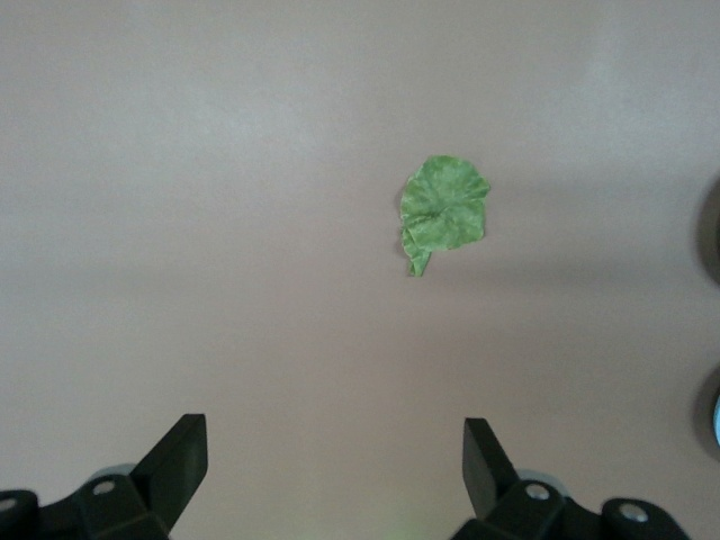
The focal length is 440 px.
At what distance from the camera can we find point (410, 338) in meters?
0.574

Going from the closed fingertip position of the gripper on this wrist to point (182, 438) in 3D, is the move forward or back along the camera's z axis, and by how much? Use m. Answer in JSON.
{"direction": "back", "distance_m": 0.033}

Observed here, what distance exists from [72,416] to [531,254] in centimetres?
68.6

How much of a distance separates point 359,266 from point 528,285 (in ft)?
0.699

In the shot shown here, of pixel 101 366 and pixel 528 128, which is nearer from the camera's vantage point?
pixel 528 128

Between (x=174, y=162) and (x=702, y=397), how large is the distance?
742 millimetres

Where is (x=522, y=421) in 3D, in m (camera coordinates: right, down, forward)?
(0.217, 0.200, 0.593)

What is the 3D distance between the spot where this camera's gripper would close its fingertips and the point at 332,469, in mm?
519

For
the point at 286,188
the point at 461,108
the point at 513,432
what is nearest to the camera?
the point at 461,108

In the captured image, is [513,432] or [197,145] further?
[513,432]

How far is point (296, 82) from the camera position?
502 mm

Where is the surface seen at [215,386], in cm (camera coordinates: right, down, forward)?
(-20.8, 15.7, 61.0)

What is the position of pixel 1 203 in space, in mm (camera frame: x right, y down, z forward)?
(-469, -93, 561)

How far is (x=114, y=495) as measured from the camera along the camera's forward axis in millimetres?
101

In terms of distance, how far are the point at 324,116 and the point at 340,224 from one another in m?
0.128

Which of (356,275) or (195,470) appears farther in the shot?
(356,275)

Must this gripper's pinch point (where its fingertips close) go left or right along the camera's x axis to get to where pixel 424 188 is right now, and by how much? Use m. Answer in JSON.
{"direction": "right", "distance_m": 0.083}

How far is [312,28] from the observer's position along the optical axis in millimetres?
487

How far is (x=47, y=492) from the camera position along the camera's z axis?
676 mm

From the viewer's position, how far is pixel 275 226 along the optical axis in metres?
0.547

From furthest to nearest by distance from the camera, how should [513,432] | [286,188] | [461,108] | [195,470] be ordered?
[513,432] > [286,188] > [461,108] > [195,470]

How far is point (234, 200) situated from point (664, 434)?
648 millimetres

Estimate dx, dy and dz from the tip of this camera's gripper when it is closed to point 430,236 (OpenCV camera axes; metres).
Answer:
(0.091, -0.108, 0.362)

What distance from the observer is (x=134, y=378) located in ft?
2.018

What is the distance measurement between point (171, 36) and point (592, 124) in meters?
0.493

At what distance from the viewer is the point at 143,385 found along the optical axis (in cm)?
61.7

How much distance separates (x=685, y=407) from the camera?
0.573 m
